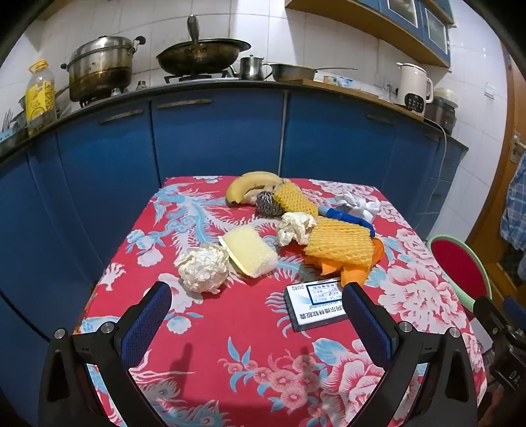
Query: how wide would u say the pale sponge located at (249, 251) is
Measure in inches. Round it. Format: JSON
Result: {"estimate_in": 2}
